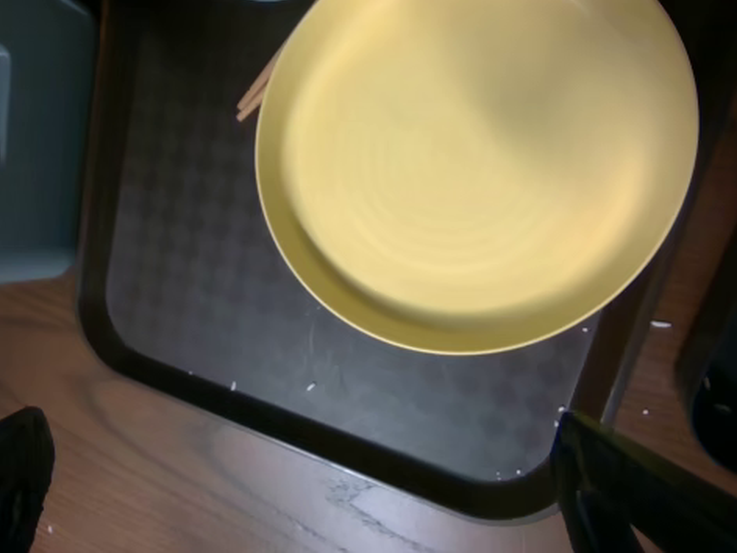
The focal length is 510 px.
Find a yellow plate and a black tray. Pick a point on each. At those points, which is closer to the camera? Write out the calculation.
Yellow plate: pixel (478, 124), depth ≈ 23.6 cm
Black tray: pixel (203, 321), depth ≈ 30.3 cm
Comparison: 23.6 < 30.3
Closer to the camera: yellow plate
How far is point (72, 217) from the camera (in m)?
0.319
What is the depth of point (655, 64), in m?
0.201
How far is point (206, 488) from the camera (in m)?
0.319
